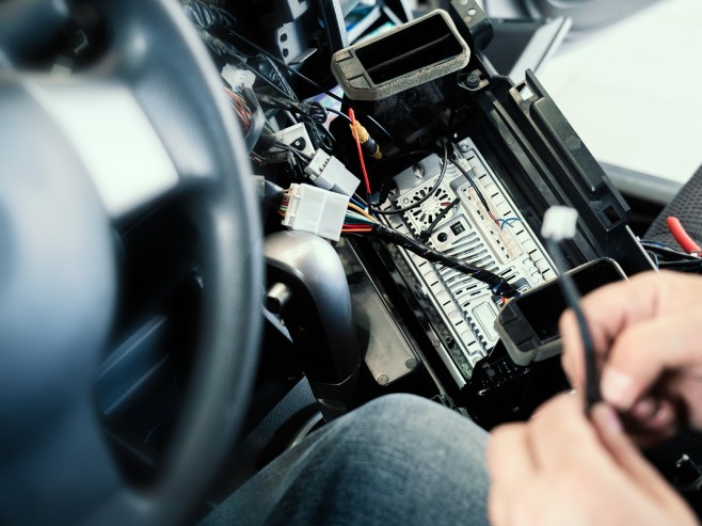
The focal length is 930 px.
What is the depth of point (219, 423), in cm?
50.3
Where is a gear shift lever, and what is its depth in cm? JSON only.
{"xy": [315, 314], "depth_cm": 69.6}
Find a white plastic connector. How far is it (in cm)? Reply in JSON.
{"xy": [315, 210], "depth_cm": 75.8}
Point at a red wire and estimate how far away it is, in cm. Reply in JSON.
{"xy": [360, 154], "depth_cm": 81.5}
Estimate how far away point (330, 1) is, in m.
0.826
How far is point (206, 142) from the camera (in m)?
0.545
